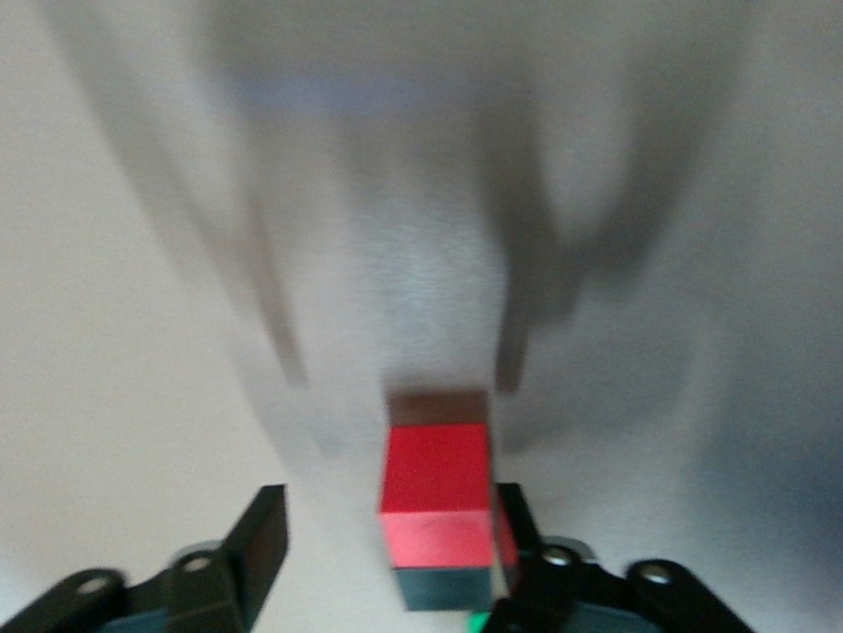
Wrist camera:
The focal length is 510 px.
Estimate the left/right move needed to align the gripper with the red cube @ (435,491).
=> Best guess: 0.014 m to the right.
